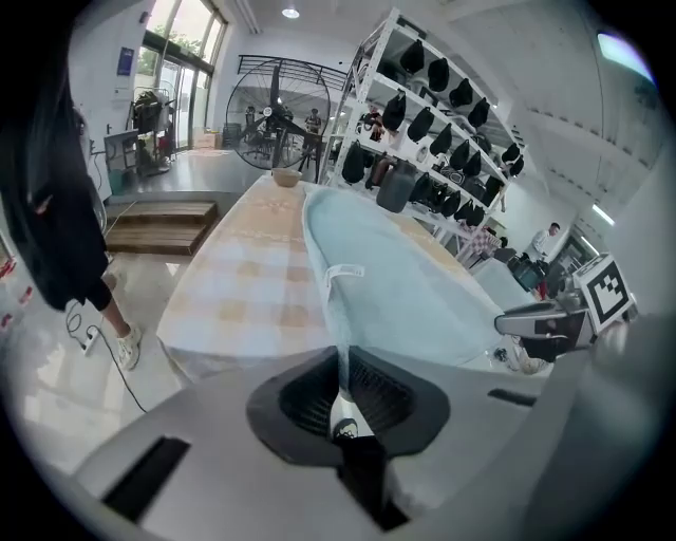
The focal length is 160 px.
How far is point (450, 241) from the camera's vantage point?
238.4 centimetres

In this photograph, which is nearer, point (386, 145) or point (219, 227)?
point (219, 227)

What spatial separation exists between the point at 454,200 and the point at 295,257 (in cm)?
164.3

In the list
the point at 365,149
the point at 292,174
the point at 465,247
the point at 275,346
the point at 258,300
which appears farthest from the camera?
the point at 465,247

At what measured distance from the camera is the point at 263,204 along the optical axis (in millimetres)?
386

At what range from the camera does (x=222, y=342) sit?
0.134 m

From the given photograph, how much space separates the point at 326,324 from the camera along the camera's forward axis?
0.191m

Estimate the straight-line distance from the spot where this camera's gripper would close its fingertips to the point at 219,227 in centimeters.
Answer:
31.7

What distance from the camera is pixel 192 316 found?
0.457 ft

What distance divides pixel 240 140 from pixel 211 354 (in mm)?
1387

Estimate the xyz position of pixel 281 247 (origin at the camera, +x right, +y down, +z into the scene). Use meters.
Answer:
(-0.104, -0.036, 0.276)

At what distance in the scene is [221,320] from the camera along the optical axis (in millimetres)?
150

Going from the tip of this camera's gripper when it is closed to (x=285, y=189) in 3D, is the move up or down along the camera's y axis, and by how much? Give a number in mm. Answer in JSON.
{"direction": "up", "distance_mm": 331}

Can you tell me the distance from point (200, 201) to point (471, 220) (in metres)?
2.992

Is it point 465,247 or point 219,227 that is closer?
point 219,227

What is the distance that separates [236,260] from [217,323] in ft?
0.354

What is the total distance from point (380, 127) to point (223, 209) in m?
1.709

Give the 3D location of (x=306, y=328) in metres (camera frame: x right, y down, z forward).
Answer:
(-0.038, 0.071, 0.180)

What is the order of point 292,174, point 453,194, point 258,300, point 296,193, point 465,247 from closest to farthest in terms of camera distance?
point 258,300 → point 296,193 → point 292,174 → point 453,194 → point 465,247

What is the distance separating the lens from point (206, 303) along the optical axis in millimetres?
156

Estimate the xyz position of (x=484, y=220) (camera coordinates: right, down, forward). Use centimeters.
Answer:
(177.2, -58.5, 151.5)

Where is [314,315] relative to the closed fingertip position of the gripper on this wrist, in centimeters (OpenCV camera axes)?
(-4.0, 0.6, 8.6)

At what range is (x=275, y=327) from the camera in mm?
168

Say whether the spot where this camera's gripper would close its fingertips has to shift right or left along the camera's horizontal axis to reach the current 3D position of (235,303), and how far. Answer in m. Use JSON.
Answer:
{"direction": "left", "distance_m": 0.134}

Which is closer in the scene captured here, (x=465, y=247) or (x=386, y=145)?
(x=386, y=145)

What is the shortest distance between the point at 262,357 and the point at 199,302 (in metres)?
0.104

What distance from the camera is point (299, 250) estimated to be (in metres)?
0.283
